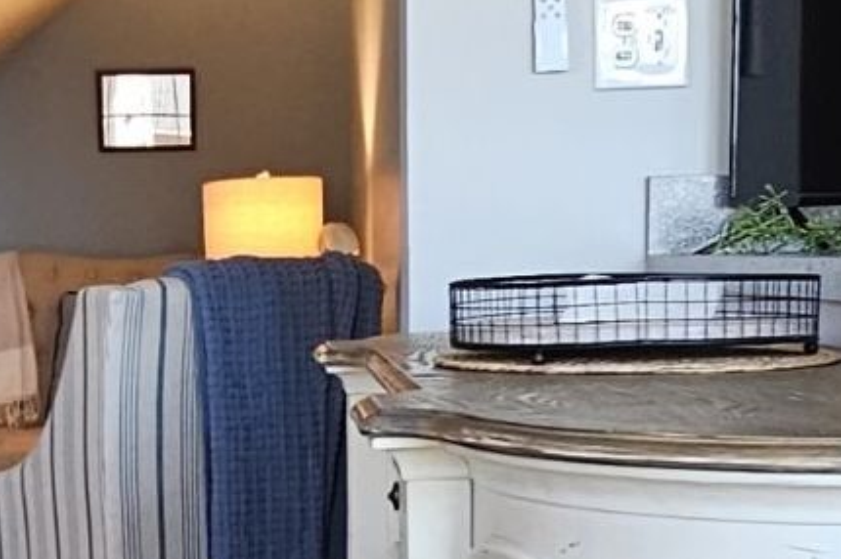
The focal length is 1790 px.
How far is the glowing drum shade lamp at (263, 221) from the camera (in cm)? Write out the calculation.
Edge pixels: (201, 215), (324, 215)
True span ~ 33.5 cm
Span in the image = 324 - 201 = 123 px
Distance from the camera = focal length * true span / span in the image = 1790 * 33.5 / 123 = 487.5 cm
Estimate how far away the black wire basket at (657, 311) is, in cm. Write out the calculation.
Edge pixels: (449, 318), (821, 311)
True span ~ 30.1 cm
Span in the image = sqrt((821 - 449)**2 + (318 - 311)**2) = 372 px
Distance from the camera = focal length * true span / span in the image = 1790 * 30.1 / 372 = 144.8 cm
